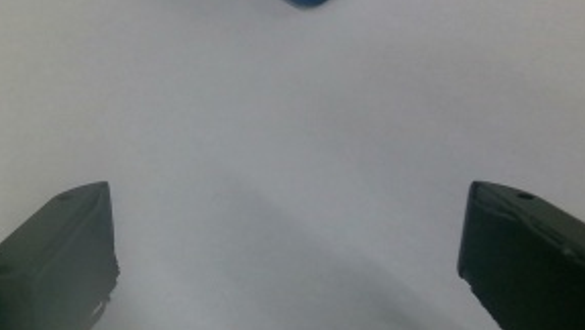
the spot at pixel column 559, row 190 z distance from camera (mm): 152
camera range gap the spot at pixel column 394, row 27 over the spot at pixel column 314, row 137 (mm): 26
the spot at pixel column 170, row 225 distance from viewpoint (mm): 148
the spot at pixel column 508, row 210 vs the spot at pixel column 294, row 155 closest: spot at pixel column 508, row 210
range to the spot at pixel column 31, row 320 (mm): 60
